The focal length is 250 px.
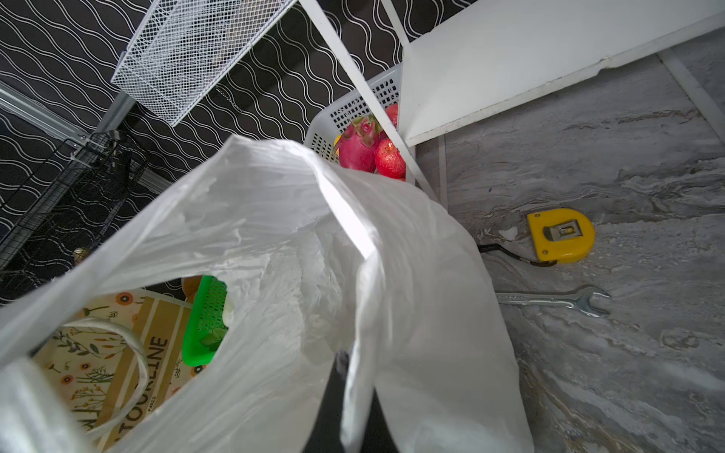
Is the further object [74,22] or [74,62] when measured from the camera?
[74,62]

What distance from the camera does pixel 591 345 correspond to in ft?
0.80

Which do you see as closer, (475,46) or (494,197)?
(475,46)

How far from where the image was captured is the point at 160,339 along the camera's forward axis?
20.06 inches

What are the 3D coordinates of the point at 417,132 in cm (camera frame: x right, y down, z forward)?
(7.6, -9.2, 28.4)

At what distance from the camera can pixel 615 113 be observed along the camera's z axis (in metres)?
0.33

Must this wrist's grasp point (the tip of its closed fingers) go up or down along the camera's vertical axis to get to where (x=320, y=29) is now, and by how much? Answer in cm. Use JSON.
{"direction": "up", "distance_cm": 19.3}

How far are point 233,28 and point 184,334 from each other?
526 millimetres

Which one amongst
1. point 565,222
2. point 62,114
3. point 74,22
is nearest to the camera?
point 565,222

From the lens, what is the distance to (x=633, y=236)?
0.26 m

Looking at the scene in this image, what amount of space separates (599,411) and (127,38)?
879mm

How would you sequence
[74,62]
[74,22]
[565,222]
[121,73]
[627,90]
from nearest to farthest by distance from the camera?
[565,222] → [627,90] → [121,73] → [74,22] → [74,62]

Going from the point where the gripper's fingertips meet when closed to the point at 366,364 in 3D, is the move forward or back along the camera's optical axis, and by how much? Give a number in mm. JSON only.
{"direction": "back", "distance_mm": 19}

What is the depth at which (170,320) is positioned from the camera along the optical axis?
0.53 m

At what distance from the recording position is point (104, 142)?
65.4cm

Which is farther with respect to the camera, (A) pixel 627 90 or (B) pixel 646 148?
(A) pixel 627 90

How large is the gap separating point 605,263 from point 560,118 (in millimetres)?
209

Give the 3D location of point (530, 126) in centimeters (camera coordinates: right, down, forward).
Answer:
(27.7, -13.3, 38.6)

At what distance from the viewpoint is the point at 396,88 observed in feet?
1.69

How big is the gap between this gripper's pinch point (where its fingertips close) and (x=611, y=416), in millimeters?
281

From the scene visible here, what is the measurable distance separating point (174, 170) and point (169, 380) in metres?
0.56

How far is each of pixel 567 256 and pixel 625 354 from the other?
0.09m

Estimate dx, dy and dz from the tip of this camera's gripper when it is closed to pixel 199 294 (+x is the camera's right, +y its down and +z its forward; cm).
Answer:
(-33.1, 10.4, 46.6)

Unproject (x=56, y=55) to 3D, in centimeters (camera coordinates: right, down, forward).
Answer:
(-62.2, -32.7, 53.5)

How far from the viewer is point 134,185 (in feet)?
2.45

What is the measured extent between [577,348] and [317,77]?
1.914 feet

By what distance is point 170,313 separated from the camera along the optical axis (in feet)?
1.77
